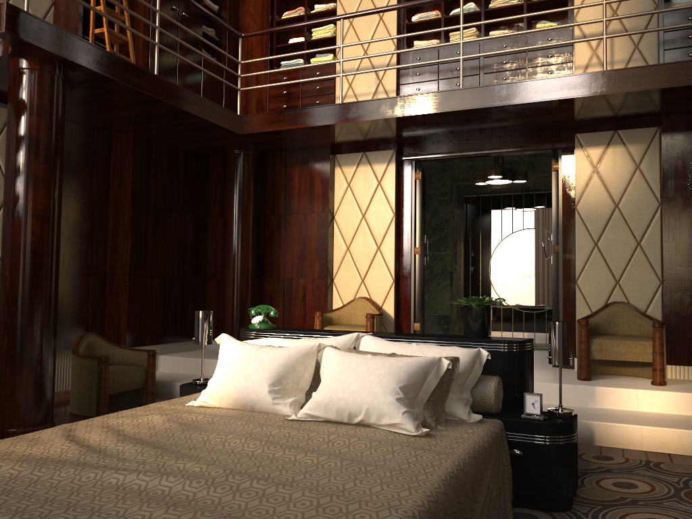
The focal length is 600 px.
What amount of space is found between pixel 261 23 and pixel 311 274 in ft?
8.64

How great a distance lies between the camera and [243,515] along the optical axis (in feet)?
4.34

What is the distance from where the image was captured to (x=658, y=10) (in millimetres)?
3913

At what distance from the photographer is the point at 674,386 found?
3.93 metres

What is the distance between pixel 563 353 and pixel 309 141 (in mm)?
3431

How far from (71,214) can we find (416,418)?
371 cm

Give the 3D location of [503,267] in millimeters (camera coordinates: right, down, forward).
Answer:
(1788, 96, 6791)

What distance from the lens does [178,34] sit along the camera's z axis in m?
5.34

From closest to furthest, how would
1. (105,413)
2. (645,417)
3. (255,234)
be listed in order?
(645,417)
(105,413)
(255,234)

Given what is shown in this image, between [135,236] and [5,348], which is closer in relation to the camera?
[5,348]

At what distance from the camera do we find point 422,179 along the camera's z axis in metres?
5.55

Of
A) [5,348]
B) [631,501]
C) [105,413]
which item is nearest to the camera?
[631,501]

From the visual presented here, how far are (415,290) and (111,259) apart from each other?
8.71 feet

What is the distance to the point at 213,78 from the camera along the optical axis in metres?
5.81

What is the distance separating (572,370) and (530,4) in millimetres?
3076

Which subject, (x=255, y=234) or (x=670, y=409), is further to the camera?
(x=255, y=234)

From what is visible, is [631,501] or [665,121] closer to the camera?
[631,501]

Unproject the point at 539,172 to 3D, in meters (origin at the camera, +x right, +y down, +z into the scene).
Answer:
(2.06, -0.92, 6.38)

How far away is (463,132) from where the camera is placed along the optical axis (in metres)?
4.96

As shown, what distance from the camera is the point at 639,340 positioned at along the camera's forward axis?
4095mm

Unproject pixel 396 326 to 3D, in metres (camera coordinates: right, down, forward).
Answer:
(0.45, 0.59, 5.32)

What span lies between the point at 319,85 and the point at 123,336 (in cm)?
292

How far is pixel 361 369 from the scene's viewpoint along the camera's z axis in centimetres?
223
